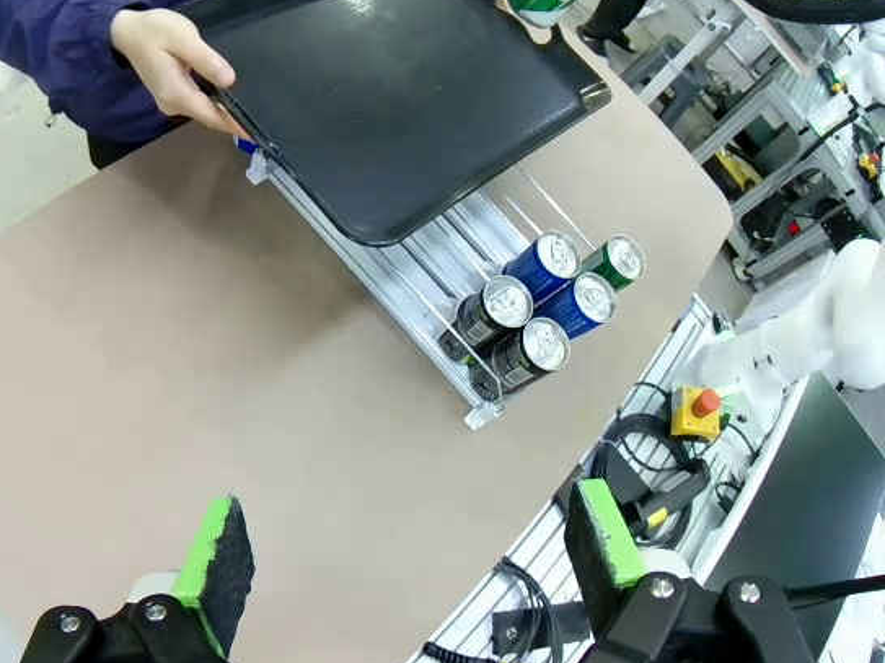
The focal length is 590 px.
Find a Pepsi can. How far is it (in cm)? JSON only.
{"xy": [585, 305], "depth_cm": 53.8}
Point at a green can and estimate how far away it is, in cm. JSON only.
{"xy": [618, 261], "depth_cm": 56.9}
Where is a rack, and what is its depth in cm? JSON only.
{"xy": [419, 277], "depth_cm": 65.3}
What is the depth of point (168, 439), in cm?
52.5
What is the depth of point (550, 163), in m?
0.792
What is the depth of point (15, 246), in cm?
53.7
